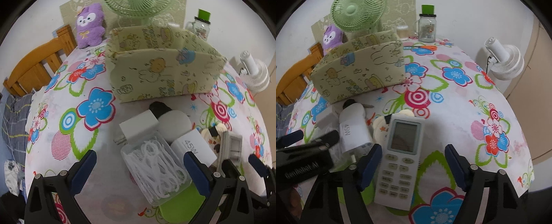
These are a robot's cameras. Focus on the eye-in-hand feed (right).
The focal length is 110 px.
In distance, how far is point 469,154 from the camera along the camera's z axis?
0.139 meters

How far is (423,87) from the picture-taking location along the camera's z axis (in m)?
0.214

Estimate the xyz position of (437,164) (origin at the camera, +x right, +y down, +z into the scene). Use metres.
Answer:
(0.033, 0.064, 0.135)

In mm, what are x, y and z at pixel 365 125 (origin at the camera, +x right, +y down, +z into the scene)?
(-69, 11, 141)

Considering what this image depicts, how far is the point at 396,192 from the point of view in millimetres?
99

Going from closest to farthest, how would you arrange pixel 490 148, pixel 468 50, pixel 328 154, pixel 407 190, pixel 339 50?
pixel 328 154 < pixel 407 190 < pixel 490 148 < pixel 339 50 < pixel 468 50

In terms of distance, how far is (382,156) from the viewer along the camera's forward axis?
0.381ft

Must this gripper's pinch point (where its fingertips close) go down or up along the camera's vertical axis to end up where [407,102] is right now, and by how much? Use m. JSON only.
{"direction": "up", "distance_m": 0.065}

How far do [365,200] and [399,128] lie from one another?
0.364 ft

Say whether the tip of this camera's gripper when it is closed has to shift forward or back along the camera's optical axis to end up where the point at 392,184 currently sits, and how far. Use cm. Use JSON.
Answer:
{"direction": "back", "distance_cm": 2.6}

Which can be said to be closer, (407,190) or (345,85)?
(407,190)

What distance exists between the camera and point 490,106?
0.185 metres

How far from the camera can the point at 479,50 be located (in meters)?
0.532

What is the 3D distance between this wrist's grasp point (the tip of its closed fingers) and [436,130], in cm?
5.1

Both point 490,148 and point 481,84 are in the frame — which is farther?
point 481,84

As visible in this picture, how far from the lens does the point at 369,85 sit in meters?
0.196

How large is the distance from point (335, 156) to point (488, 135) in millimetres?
248

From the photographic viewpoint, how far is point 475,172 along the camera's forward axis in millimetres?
63

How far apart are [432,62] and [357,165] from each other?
0.300m

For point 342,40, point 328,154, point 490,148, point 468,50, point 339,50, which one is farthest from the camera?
point 468,50

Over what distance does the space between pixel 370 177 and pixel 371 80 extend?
17.5cm

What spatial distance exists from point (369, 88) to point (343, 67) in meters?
0.075

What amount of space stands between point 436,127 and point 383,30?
56.1 cm

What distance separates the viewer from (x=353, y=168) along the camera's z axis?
2.67 inches

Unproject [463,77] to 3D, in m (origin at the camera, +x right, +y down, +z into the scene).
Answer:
(0.128, -0.103, 0.235)

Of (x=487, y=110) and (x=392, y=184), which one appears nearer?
(x=392, y=184)

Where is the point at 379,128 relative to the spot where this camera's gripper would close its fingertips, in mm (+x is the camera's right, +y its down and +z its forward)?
(-54, -21, 30)
